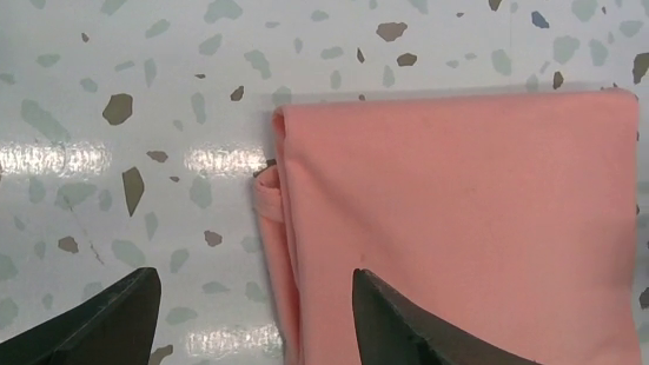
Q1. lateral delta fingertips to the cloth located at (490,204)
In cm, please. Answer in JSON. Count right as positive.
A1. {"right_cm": 13.6}

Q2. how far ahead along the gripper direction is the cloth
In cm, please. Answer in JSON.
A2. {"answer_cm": 10.0}

